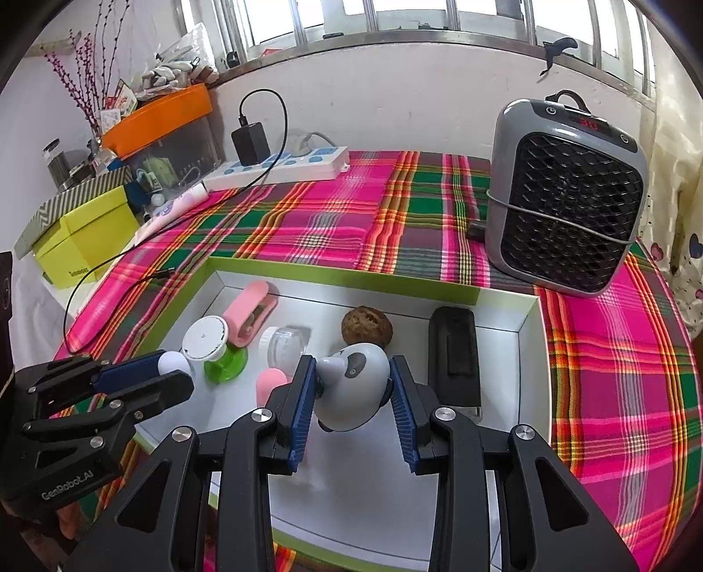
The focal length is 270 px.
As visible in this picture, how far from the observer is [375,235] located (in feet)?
0.777

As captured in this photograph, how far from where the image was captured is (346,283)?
169 millimetres

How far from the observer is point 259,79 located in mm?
397

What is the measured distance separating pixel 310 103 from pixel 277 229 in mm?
335

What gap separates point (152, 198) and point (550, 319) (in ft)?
2.186

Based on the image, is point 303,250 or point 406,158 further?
point 406,158

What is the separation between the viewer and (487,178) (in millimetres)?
301

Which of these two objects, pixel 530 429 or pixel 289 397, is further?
pixel 289 397

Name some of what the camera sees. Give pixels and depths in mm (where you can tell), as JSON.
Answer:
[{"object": "yellow box", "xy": [84, 238]}, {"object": "grey fan heater", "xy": [567, 198], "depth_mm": 115}, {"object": "black block", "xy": [455, 348], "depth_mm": 130}, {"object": "round grey-and-white panda toy", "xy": [352, 392], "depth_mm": 107}]

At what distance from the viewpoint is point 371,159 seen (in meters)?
0.378

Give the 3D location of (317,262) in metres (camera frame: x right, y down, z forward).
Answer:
(-0.027, -0.027, 0.225)

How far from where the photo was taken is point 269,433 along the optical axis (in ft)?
0.241

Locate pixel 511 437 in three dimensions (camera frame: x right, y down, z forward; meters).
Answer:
(0.050, 0.044, 0.064)

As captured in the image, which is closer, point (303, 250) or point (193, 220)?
point (303, 250)

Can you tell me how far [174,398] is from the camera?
0.382ft

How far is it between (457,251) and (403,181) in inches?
5.99

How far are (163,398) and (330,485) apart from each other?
3.82 inches

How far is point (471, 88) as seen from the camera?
1.047 ft
